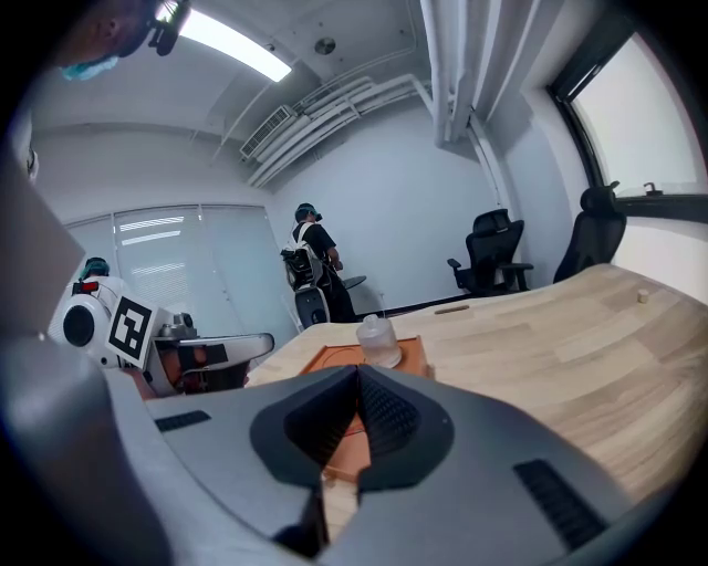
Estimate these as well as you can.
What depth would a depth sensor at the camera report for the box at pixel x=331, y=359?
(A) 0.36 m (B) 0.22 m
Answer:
(A)
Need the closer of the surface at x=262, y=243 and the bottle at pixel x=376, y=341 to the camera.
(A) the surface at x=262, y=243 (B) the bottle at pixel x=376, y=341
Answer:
(B)
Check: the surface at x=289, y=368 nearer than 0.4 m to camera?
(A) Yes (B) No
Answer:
(B)
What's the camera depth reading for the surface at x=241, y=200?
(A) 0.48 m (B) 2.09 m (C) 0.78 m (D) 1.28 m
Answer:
(B)
